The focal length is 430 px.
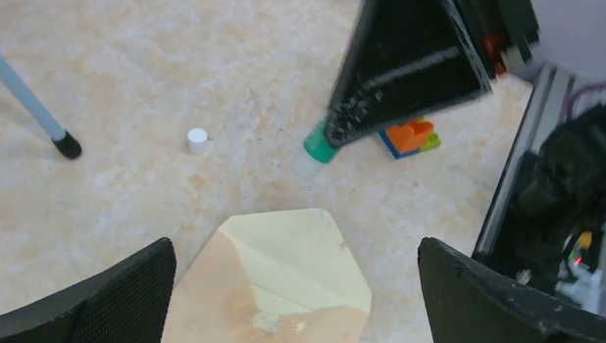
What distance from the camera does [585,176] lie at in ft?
1.20

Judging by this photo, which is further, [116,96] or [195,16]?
[195,16]

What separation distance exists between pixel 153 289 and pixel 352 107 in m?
0.13

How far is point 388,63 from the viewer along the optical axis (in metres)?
0.19

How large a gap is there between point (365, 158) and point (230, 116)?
0.16 meters

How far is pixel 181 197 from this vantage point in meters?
0.41

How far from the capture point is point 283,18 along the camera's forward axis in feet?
2.02

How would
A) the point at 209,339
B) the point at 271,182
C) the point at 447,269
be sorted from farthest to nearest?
the point at 271,182, the point at 209,339, the point at 447,269

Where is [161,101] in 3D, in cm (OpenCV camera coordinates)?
(-16.1, -7.9, 48.2)

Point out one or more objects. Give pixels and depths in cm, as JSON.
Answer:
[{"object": "white cap", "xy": [197, 139], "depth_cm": 43.5}]

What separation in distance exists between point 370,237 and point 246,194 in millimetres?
133

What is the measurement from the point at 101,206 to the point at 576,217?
459 millimetres

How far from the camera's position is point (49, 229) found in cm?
37.1

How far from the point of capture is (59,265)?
0.35 metres

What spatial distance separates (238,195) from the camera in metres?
0.43

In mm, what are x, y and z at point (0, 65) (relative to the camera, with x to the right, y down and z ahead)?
(-243, -85, 338)

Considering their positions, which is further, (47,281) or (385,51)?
(47,281)

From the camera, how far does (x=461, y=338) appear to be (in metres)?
0.11
